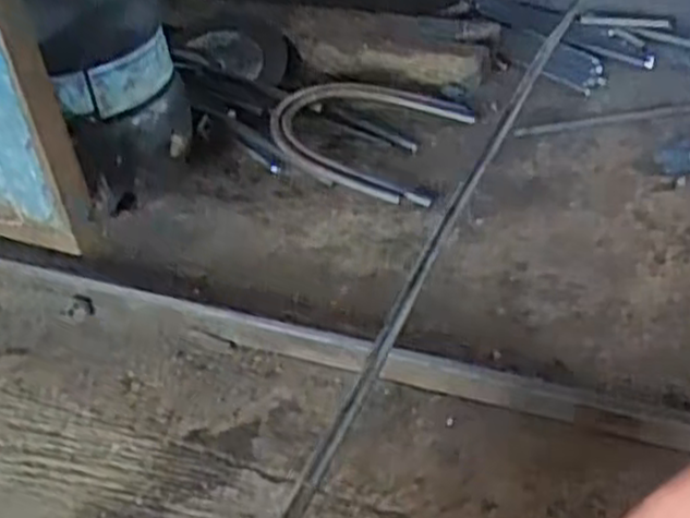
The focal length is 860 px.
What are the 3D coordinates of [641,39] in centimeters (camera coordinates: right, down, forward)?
(46.8, -34.6, 132.9)

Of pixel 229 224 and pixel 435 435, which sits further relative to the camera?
pixel 229 224

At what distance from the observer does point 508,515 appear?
0.670 m

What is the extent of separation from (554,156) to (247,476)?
588 millimetres

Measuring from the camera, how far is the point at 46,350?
0.889 m

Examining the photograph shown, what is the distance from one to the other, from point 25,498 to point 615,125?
0.829m

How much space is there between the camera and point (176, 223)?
105.8 cm

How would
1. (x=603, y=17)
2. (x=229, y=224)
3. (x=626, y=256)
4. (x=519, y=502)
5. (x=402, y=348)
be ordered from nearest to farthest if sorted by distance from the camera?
(x=519, y=502) → (x=402, y=348) → (x=626, y=256) → (x=229, y=224) → (x=603, y=17)

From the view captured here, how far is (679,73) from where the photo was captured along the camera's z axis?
1205 mm

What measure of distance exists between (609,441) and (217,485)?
32.9 centimetres

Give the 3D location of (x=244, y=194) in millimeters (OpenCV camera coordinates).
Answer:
(-127, -82, 1100)

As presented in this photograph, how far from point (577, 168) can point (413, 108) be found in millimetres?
267

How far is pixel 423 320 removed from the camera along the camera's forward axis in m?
0.838

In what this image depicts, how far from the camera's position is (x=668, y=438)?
0.692m

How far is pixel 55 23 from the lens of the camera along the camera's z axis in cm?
104.4

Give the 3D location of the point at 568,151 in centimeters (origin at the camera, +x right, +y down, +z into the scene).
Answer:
(29.1, -14.1, 110.0)

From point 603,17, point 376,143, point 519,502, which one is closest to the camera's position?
point 519,502

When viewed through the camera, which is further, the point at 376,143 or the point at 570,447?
the point at 376,143

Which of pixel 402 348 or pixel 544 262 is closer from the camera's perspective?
pixel 402 348

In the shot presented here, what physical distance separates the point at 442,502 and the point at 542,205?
0.434 m

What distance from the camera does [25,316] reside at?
931 millimetres

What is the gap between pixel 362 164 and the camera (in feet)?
3.644

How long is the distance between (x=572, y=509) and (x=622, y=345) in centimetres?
19.3
